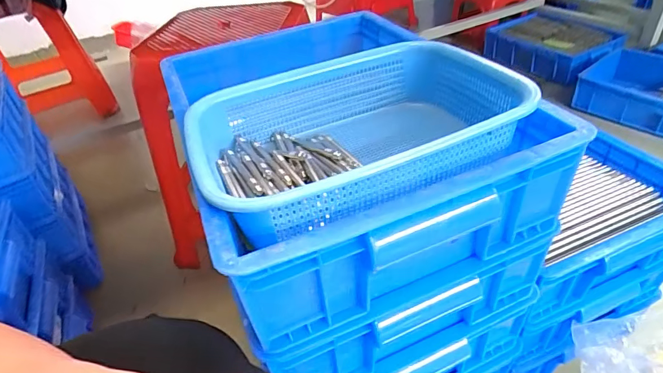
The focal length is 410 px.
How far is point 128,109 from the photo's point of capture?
6.843ft

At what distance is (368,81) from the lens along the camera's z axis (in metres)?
0.47

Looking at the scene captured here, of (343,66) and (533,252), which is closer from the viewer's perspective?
(533,252)

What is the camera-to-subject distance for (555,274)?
1.574 ft

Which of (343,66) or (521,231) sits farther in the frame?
(343,66)

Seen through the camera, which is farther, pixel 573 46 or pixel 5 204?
pixel 573 46

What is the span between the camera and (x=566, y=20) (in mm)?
1615

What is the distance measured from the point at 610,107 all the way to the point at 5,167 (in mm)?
1492

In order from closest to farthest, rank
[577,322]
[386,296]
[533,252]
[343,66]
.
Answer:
[386,296], [533,252], [343,66], [577,322]

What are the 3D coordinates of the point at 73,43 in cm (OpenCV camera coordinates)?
(-82.7, -45.7, 131.3)

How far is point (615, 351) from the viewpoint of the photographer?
57.5cm

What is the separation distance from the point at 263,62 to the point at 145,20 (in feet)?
4.26

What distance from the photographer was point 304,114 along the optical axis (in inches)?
17.94

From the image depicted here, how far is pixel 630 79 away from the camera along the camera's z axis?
1470 mm

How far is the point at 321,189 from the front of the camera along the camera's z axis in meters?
0.28

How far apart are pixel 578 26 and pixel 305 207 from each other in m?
1.78

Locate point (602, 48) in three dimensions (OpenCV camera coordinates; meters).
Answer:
(0.956, -0.489, 1.449)

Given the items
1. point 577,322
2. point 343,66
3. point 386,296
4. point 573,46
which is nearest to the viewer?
point 386,296

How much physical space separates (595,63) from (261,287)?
153.9cm

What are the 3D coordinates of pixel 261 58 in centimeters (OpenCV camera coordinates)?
(-9.7, -17.9, 57.3)

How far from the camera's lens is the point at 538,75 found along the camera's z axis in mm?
1511

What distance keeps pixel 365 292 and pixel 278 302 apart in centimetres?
7.2

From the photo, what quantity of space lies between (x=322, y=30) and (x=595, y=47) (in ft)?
4.35
